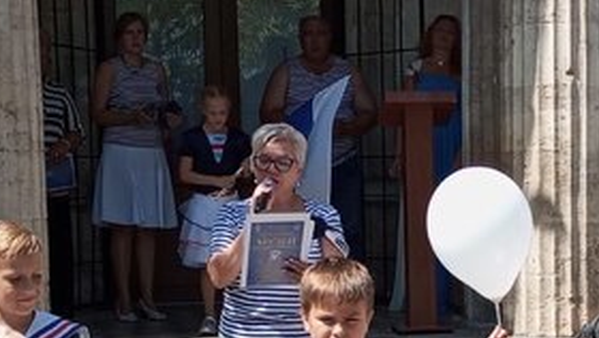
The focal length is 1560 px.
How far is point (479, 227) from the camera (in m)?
4.10
